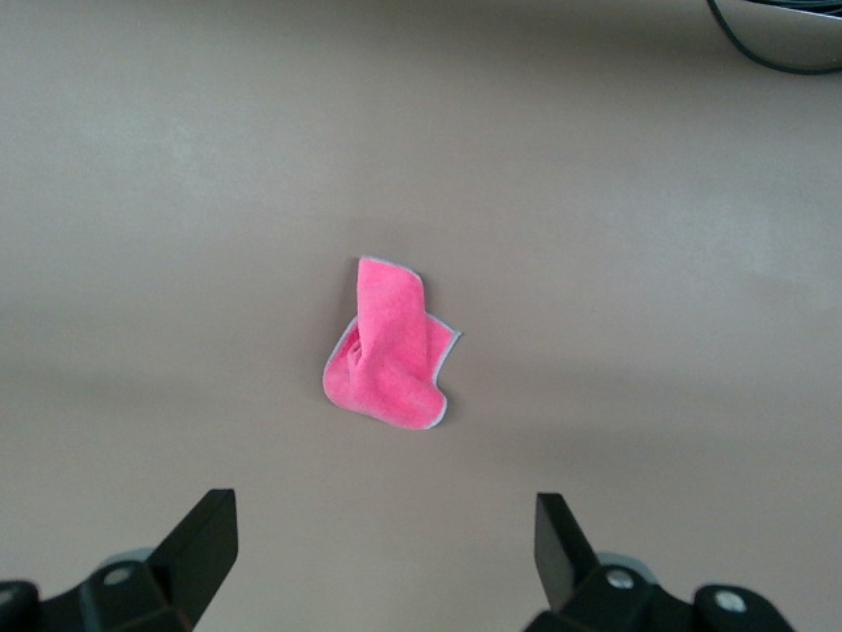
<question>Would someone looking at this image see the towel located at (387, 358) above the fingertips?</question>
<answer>yes</answer>
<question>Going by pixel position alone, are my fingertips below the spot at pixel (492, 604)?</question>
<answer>no</answer>
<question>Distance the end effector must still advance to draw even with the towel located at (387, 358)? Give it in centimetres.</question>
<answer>about 38.2 centimetres</answer>
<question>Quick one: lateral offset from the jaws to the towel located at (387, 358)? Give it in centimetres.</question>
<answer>2.5 centimetres left</answer>
